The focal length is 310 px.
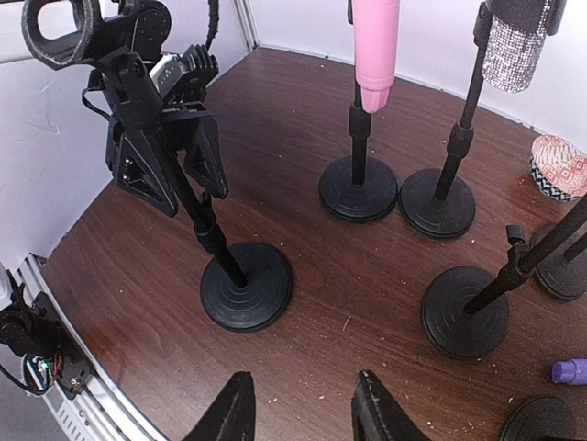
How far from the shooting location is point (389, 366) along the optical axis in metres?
0.302

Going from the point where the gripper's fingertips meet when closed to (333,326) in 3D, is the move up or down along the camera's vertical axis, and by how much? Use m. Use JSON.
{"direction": "down", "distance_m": 0.067}

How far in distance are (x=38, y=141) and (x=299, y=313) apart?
1.714ft

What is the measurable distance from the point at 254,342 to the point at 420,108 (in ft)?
1.502

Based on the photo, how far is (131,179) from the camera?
0.254m

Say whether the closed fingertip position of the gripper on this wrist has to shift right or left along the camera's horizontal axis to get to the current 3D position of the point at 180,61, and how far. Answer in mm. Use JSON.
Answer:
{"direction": "left", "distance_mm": 89}

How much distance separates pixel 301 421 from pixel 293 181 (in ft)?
1.038

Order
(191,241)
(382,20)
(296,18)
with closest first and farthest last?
(382,20), (191,241), (296,18)

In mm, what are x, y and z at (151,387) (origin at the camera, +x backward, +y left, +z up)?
(-317, 181, -209)

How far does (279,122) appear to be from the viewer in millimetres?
524

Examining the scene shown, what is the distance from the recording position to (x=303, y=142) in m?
0.488

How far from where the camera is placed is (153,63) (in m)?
0.269

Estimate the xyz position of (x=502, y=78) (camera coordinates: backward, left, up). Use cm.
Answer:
(-16.5, -13.9, 9.5)

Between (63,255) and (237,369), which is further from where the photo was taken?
(63,255)

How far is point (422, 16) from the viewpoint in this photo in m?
0.450

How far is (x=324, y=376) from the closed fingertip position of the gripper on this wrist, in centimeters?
24.6

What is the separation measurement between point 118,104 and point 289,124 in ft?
1.316

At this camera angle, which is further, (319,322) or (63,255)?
(63,255)

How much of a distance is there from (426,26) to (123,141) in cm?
53.2

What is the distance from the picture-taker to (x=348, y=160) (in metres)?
0.435

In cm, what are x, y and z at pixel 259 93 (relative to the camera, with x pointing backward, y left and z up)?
(-58.0, 7.7, 24.7)

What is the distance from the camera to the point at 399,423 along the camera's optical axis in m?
0.059

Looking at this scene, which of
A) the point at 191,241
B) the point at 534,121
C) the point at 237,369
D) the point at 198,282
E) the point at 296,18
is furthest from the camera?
the point at 296,18

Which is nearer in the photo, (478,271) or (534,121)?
(478,271)

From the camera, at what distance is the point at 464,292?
0.312 meters

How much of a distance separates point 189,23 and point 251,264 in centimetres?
54.5

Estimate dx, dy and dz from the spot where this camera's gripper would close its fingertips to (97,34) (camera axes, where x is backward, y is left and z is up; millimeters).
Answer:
(-6, 87, 133)
